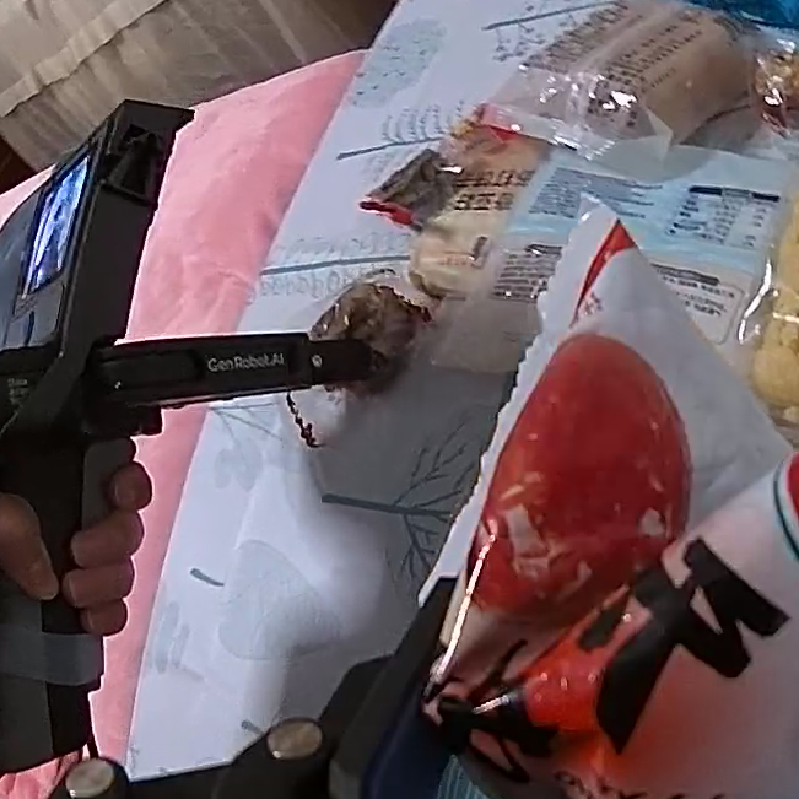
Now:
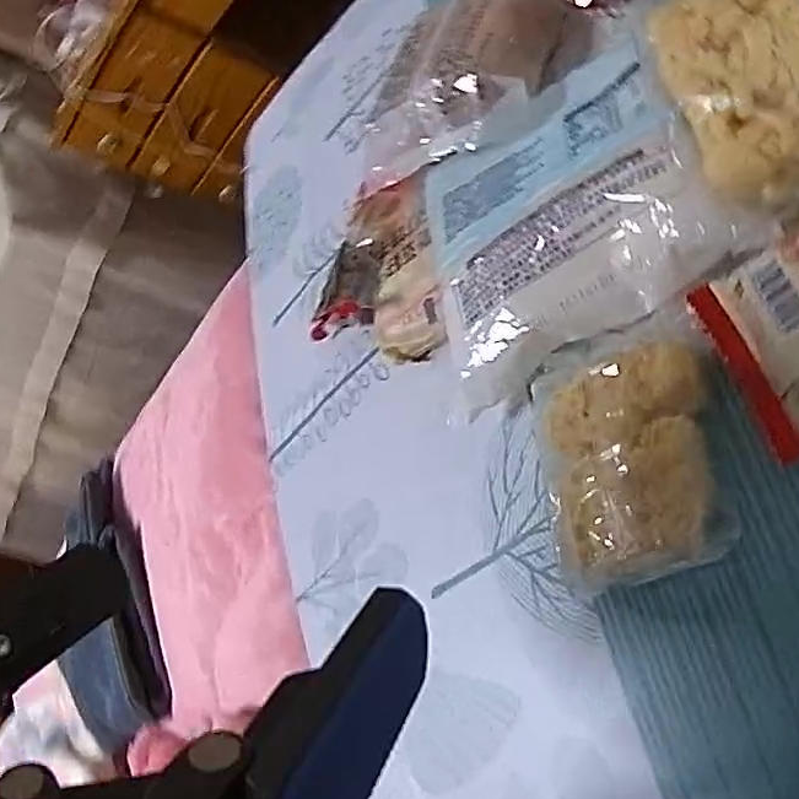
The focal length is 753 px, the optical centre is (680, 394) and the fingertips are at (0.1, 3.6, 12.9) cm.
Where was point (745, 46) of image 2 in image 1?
out of view
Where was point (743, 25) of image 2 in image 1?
out of view
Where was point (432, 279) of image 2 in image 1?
[490, 237]
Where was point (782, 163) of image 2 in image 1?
out of view
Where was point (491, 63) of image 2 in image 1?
[658, 97]
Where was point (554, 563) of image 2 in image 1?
[434, 552]
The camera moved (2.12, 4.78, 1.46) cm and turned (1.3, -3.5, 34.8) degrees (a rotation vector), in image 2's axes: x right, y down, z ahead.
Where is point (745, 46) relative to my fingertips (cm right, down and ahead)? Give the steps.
Match in image 1: out of view, so can't triangulate
Depth by eye ≈ 23.2 cm
Right of the camera ≈ 2.2 cm
Down from the camera ≈ -11.7 cm
Offset = (right, down, depth) - fingertips = (2.2, -11.7, 23.2) - (0.1, 3.6, 12.9) = (2.1, -15.3, 10.3) cm
Would the fingertips close on that exact spot? no
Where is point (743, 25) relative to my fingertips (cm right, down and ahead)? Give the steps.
Match in image 1: out of view, so can't triangulate
Depth by eye ≈ 23.2 cm
Right of the camera ≈ 2.1 cm
Down from the camera ≈ -12.5 cm
Offset = (right, down, depth) - fingertips = (2.1, -12.5, 23.2) - (0.1, 3.6, 12.9) = (2.0, -16.1, 10.3) cm
Would the fingertips close on that exact spot? no
